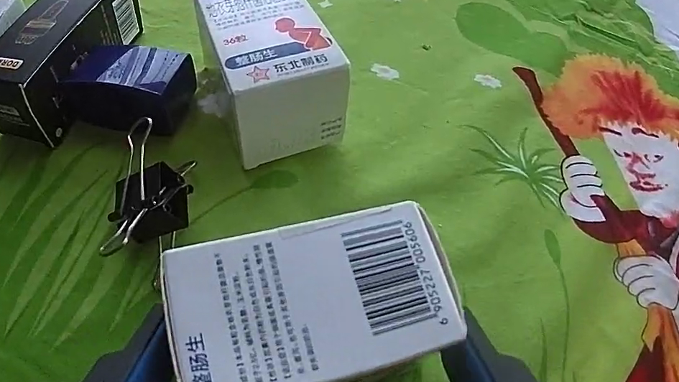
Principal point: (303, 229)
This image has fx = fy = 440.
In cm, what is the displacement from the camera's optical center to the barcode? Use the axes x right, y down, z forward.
(1.7, 2.0, 10.1)
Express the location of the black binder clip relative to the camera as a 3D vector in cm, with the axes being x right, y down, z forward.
(-4.9, 0.4, 13.0)
